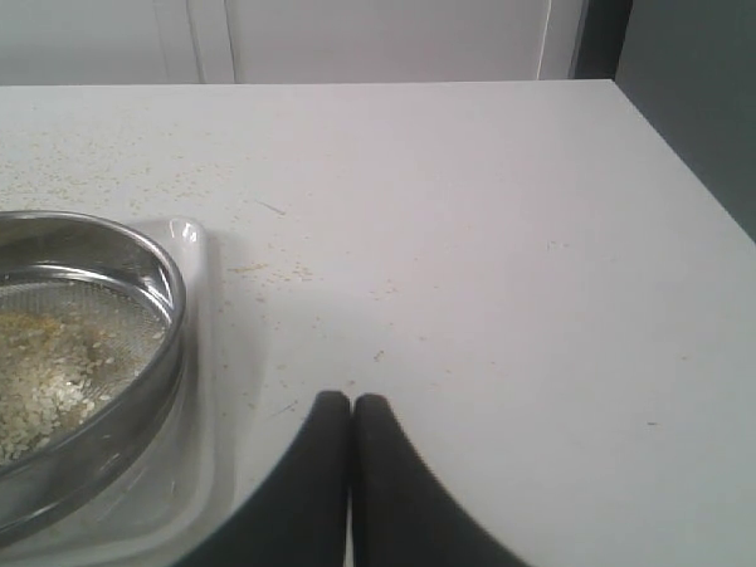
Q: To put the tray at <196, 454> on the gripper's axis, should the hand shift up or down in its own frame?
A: Down.
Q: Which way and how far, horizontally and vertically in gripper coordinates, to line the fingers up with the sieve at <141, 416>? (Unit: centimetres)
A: Left 9.6 centimetres, down 9.2 centimetres.
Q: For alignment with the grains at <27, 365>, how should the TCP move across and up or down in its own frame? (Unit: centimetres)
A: Left 17.1 centimetres, down 9.1 centimetres.
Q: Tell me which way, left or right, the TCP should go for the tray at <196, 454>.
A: Left.
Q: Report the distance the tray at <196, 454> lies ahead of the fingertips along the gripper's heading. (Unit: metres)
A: 0.158 metres.
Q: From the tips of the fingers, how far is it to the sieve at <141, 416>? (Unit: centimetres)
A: 20.0 centimetres.
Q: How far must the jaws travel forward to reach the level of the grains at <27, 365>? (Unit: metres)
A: 0.198 metres.
